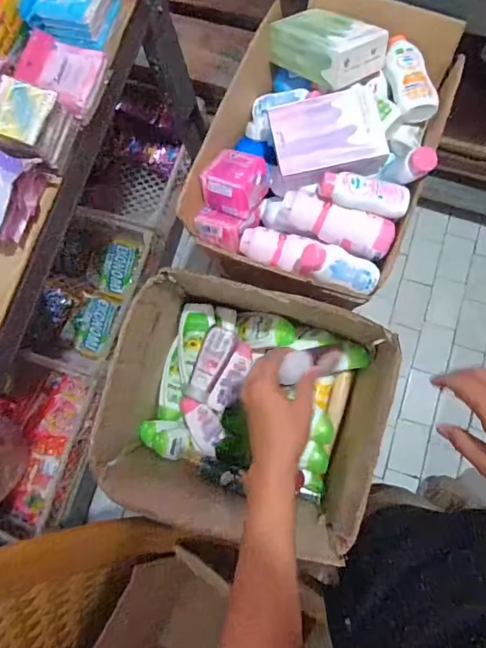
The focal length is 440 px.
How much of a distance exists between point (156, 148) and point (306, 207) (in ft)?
2.67

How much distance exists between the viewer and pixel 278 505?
0.46 m

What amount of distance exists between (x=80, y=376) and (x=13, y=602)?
661 mm

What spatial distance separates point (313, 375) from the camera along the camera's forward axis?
55.4 centimetres

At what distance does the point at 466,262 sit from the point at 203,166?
102.6cm

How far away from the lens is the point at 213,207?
0.65 metres

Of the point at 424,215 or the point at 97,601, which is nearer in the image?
the point at 97,601

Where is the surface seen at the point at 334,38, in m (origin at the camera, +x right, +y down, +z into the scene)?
(0.132, -0.414, 0.597)

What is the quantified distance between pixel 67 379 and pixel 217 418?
0.56m

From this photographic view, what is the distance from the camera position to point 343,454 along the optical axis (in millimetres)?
738

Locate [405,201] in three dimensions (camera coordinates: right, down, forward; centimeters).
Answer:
(22.5, -16.9, 58.6)

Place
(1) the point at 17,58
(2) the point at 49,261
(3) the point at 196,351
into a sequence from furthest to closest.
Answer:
(2) the point at 49,261
(3) the point at 196,351
(1) the point at 17,58

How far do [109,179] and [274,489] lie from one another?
108.9 cm

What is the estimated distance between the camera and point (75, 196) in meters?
1.25

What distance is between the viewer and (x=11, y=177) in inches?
20.18

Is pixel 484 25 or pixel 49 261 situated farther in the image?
pixel 49 261

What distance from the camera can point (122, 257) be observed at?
1.26 metres

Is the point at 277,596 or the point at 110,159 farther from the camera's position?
the point at 110,159

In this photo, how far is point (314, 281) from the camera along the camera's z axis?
59.0 cm

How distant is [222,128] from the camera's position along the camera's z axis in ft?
2.11

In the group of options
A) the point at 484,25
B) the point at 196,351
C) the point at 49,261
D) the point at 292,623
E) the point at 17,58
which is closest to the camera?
the point at 292,623

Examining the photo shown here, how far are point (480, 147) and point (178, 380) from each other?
1.02 metres

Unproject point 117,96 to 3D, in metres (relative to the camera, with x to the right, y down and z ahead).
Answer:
(-0.356, -0.644, 1.202)
